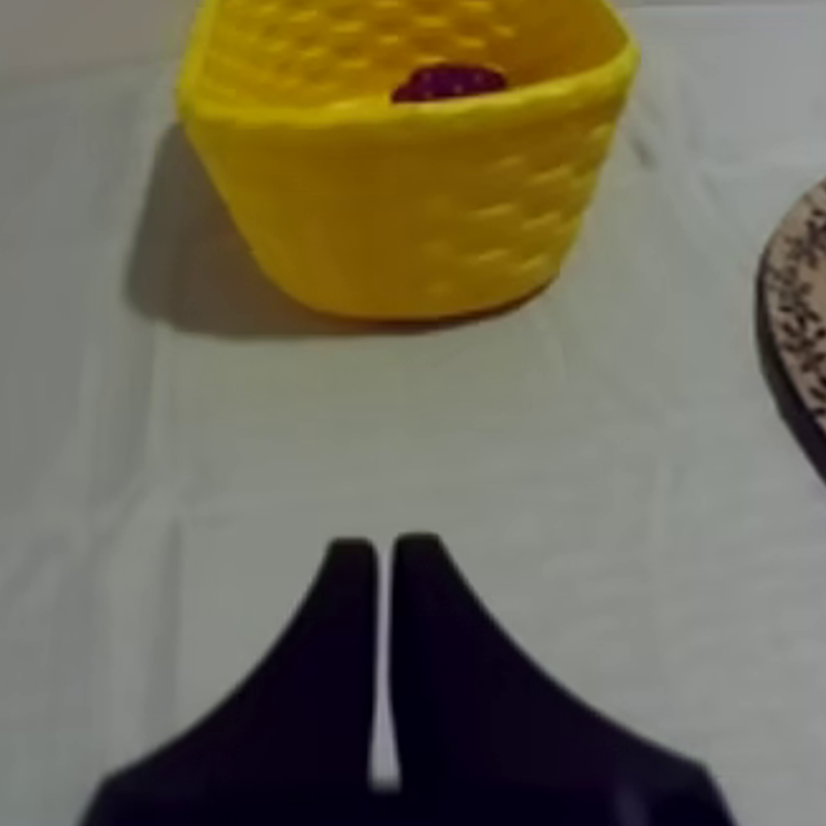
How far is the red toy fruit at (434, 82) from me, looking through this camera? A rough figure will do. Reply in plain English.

The depth is 49 cm.

